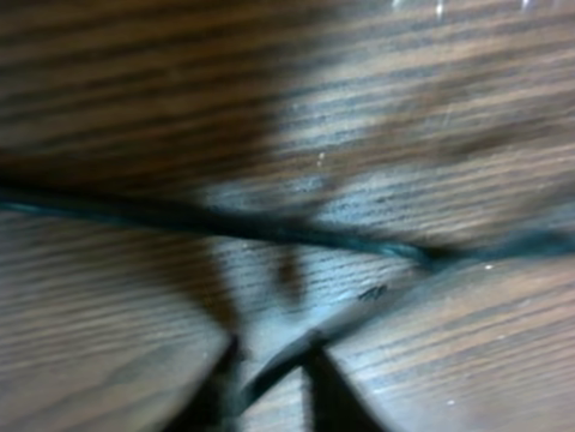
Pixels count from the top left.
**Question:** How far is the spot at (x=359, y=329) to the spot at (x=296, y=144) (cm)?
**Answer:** They're about 6.4 centimetres apart.

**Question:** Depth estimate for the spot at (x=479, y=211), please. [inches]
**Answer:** 3.4 inches from the camera.

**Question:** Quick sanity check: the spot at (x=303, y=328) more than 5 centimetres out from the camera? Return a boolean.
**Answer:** true

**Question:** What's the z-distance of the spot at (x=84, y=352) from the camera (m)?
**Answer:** I'd estimate 0.095 metres.

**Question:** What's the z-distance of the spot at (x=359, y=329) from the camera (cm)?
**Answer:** I'd say 11.0 centimetres.

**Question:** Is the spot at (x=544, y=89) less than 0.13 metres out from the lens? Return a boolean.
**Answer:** true

